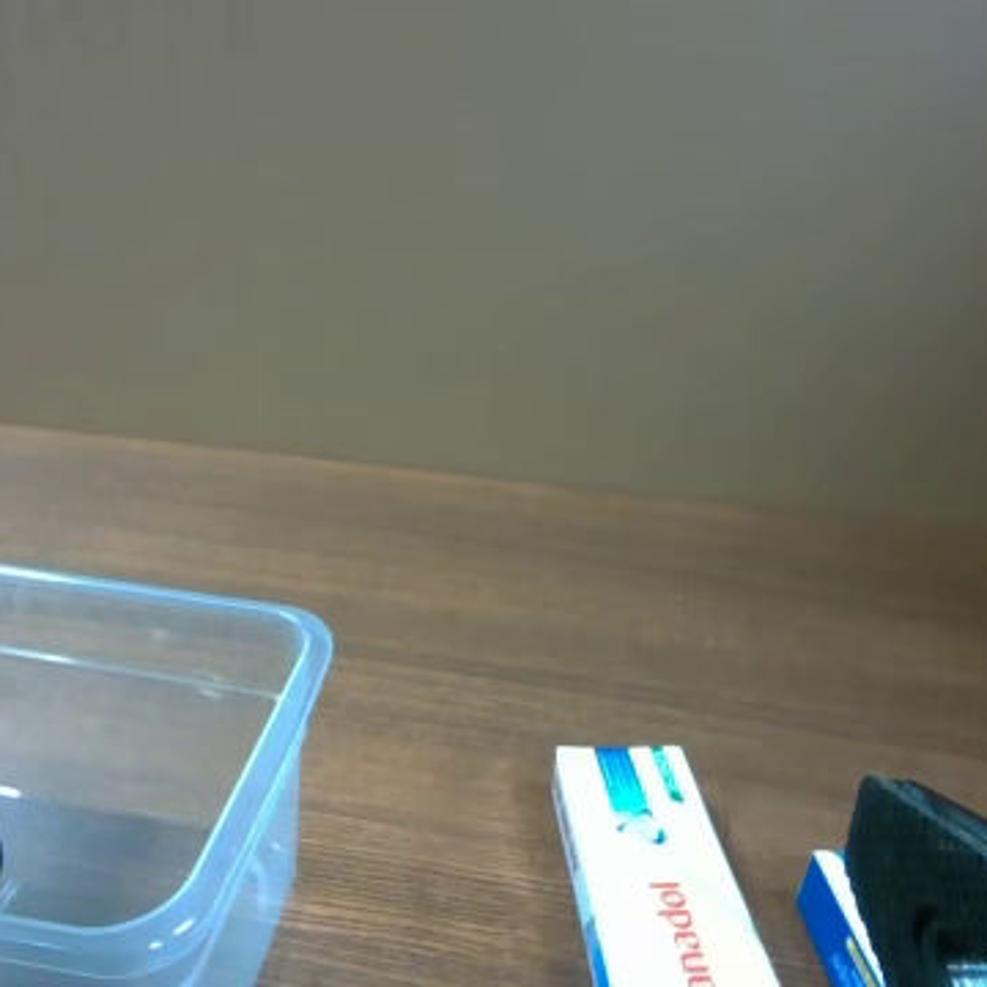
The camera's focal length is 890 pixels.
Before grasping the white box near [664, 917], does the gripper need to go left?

No.

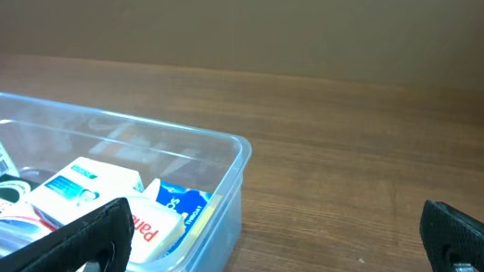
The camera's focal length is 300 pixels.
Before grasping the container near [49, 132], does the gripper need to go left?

Yes.

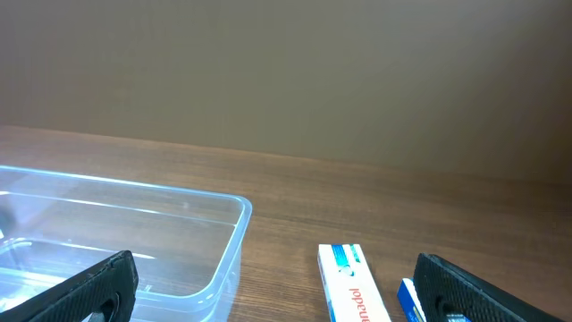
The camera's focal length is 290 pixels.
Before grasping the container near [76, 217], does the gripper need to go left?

Yes.

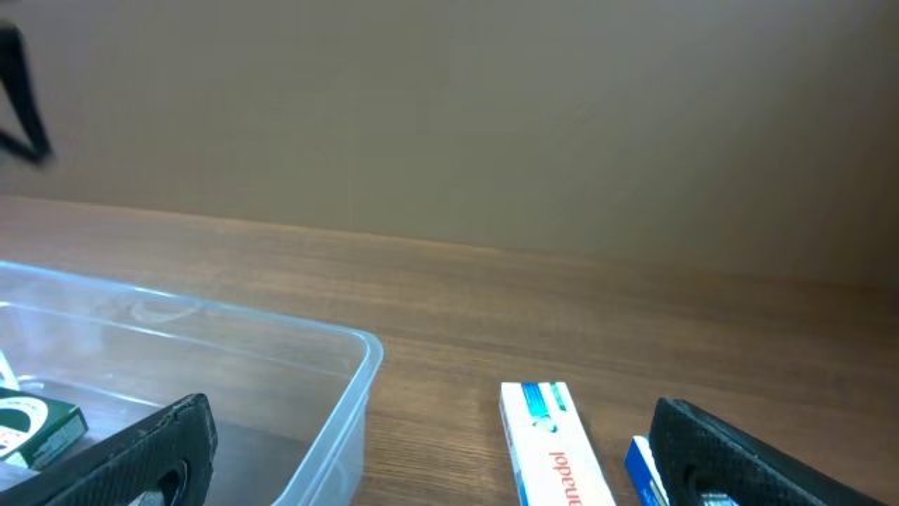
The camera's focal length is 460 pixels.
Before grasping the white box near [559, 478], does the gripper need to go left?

No.

